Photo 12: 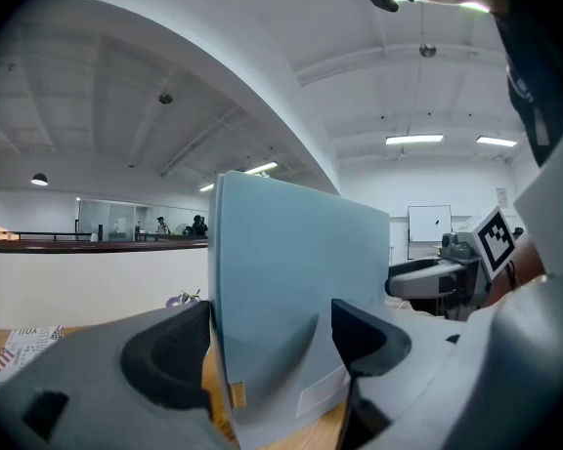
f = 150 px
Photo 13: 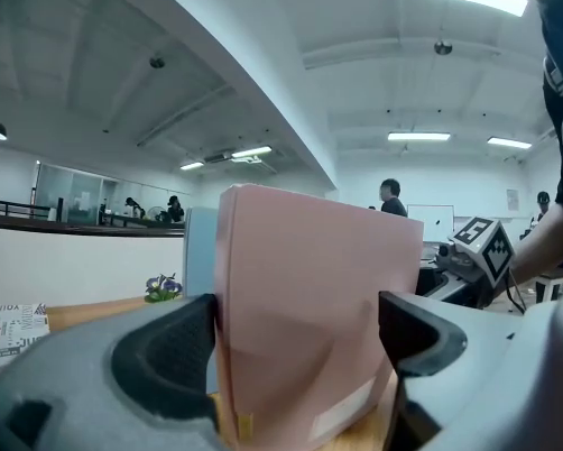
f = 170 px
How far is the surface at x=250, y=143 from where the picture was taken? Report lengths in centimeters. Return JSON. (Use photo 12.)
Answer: {"answer_cm": 359}
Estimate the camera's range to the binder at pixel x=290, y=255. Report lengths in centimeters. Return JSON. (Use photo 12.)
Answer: {"answer_cm": 8}
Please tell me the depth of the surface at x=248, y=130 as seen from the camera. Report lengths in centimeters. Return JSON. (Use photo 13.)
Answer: {"answer_cm": 386}
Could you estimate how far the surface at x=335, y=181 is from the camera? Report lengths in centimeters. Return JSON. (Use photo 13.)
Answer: {"answer_cm": 399}
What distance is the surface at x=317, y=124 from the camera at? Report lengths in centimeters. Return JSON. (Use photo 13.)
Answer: {"answer_cm": 253}
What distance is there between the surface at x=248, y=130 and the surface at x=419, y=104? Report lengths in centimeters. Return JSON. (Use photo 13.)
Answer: {"answer_cm": 387}
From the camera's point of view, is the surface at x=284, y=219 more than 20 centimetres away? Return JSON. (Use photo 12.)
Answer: {"answer": false}
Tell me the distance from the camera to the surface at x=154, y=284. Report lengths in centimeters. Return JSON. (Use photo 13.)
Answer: {"answer_cm": 38}
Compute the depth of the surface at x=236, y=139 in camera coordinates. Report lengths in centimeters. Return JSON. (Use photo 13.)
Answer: {"answer_cm": 436}
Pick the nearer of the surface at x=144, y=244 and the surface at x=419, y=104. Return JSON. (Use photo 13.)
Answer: {"answer": "surface at x=144, y=244"}
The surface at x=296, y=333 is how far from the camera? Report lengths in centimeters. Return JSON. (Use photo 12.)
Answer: {"answer_cm": 8}
